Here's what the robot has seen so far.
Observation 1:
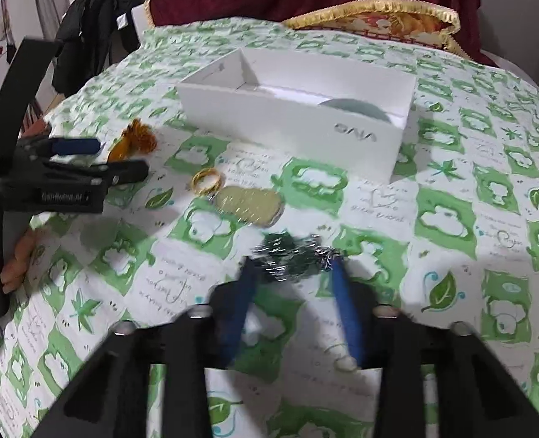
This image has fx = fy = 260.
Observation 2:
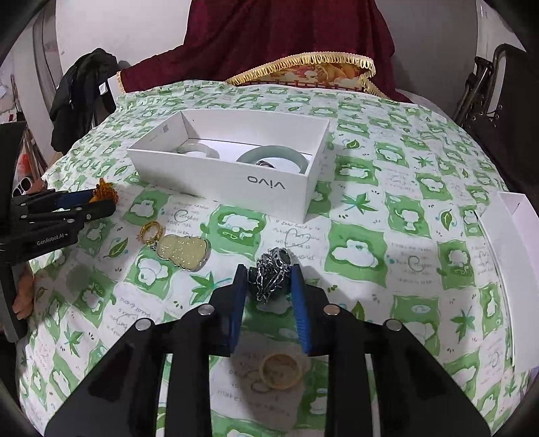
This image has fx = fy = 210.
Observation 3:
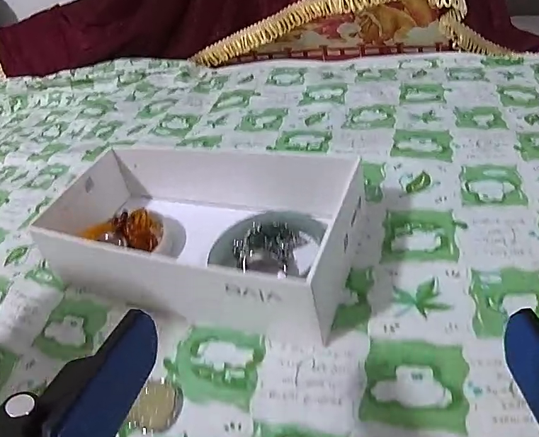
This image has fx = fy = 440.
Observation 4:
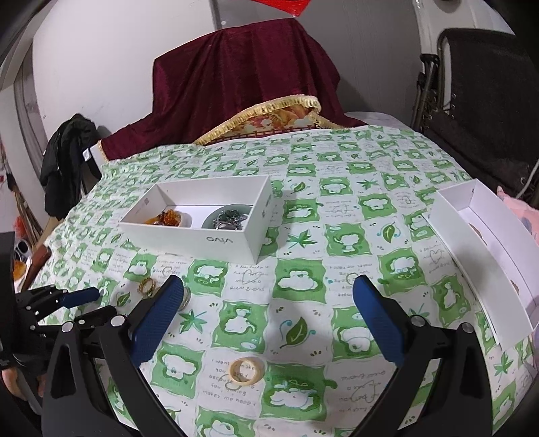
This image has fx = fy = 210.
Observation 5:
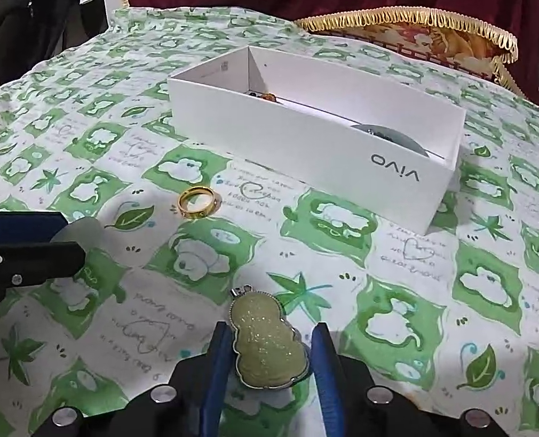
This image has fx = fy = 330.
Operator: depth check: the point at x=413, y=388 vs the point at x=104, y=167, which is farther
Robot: the point at x=104, y=167
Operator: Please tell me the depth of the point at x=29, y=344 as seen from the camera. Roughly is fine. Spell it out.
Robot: eleven centimetres
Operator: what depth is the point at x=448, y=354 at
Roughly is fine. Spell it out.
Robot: twelve centimetres
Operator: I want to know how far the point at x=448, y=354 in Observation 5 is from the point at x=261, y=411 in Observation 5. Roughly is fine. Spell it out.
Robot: eight centimetres
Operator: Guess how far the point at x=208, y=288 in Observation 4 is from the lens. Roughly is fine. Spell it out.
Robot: eighteen centimetres
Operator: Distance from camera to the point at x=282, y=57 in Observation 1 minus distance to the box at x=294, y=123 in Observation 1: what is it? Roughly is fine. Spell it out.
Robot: six centimetres
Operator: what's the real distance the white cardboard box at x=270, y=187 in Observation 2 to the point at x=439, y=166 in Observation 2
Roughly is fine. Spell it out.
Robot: twenty-three centimetres
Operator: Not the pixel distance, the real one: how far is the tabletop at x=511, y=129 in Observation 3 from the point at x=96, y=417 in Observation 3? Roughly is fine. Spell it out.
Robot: thirty-four centimetres
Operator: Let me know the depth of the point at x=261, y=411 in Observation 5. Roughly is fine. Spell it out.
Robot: ten centimetres
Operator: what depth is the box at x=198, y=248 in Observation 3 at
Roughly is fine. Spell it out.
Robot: twenty-seven centimetres
